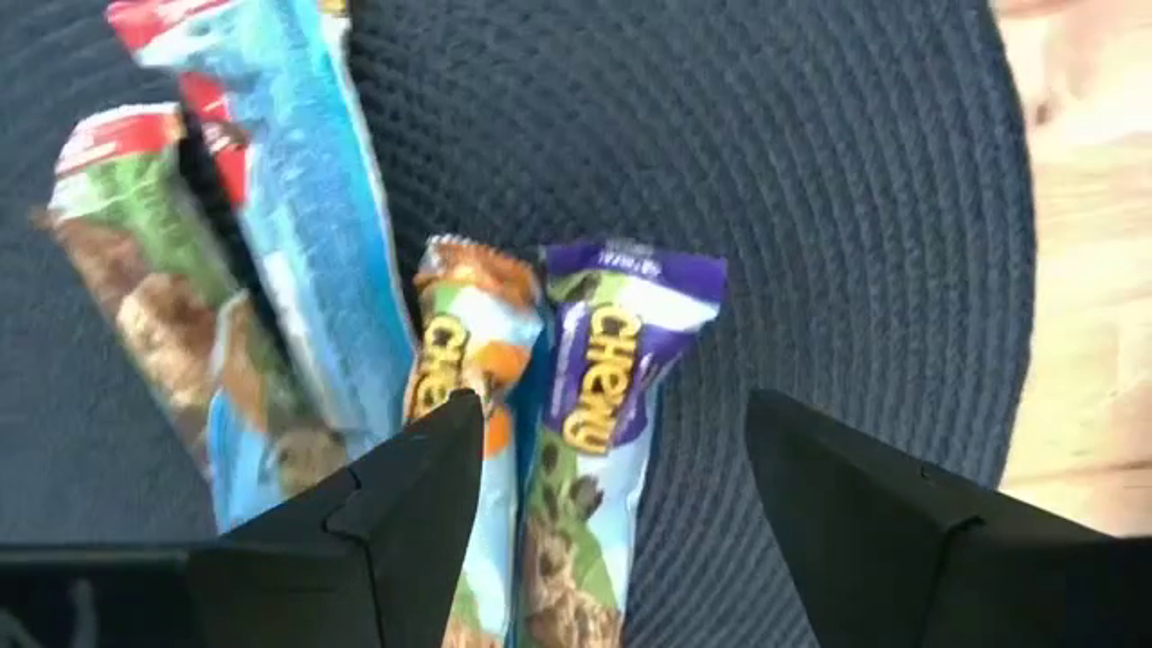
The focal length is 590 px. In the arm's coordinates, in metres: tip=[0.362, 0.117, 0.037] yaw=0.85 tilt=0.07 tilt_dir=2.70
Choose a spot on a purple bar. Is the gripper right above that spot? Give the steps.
Purple bar: at (609, 389)
Going straight down, the gripper lands at: (623, 382)
Offset right in the image ≈ -0.002 m
Offset up in the image ≈ -0.002 m
Image right, in the arm's axes = (cos(yaw), sin(yaw)) = (cos(0.85), sin(0.85)) = (0.660, 0.751)
Image up, in the arm's axes = (-sin(yaw), cos(yaw)) = (-0.751, 0.660)
Move = offset right × image right + offset up × image up = -0.002 × (0.660, 0.751) + (-0.002) × (-0.751, 0.660) = (0.000, -0.003) m
Goal = tip + move = (0.362, 0.117) + (0.000, -0.003) = (0.362, 0.114) m
Length of the move = √(0.000² + (-0.003)²) = 0.003 m
Lined up (within 0.02 m)? 0.003 < 0.02, so yes
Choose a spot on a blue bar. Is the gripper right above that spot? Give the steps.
Blue bar: at (303, 198)
Going straight down, the gripper lands at: (623, 382)
Offset right in the image ≈ -0.065 m
Offset up in the image ≈ 0.038 m
Image right, in the arm's axes = (cos(yaw), sin(yaw)) = (cos(0.85), sin(0.85)) = (0.660, 0.751)
Image up, in the arm's axes = (-sin(yaw), cos(yaw)) = (-0.751, 0.660)
Move = offset right × image right + offset up × image up = -0.065 × (0.660, 0.751) + 0.038 × (-0.751, 0.660) = (-0.071, -0.024) m
Goal = tip + move = (0.362, 0.117) + (-0.071, -0.024) = (0.291, 0.093) m
Length of the move = √((-0.071)² + (-0.024)²) = 0.075 m
Lined up (within 0.02 m)? 0.075 ≥ 0.02, so no
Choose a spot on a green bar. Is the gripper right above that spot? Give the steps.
Green bar: at (146, 296)
Going straight down, the gripper lands at: (623, 382)
Offset right in the image ≈ -0.099 m
Offset up in the image ≈ 0.018 m
Image right, in the arm's axes = (cos(yaw), sin(yaw)) = (cos(0.85), sin(0.85)) = (0.660, 0.751)
Image up, in the arm's axes = (-sin(yaw), cos(yaw)) = (-0.751, 0.660)
Move = offset right × image right + offset up × image up = -0.099 × (0.660, 0.751) + 0.018 × (-0.751, 0.660) = (-0.079, -0.062) m
Goal = tip + move = (0.362, 0.117) + (-0.079, -0.062) = (0.283, 0.055) m
Length of the move = √((-0.079)² + (-0.062)²) = 0.100 m
Lined up (within 0.02 m)? 0.100 ≥ 0.02, so no
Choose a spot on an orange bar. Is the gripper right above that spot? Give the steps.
Orange bar: at (472, 351)
Going straight down, the gripper lands at: (623, 382)
Offset right in the image ≈ -0.031 m
Offset up in the image ≈ 0.008 m
Image right, in the arm's axes = (cos(yaw), sin(yaw)) = (cos(0.85), sin(0.85)) = (0.660, 0.751)
Image up, in the arm's axes = (-sin(yaw), cos(yaw)) = (-0.751, 0.660)
Move = offset right × image right + offset up × image up = -0.031 × (0.660, 0.751) + 0.008 × (-0.751, 0.660) = (-0.026, -0.018) m
Goal = tip + move = (0.362, 0.117) + (-0.026, -0.018) = (0.336, 0.099) m
Length of the move = √((-0.026)² + (-0.018)²) = 0.032 m
Lined up (within 0.02 m)? 0.032 ≥ 0.02, so no
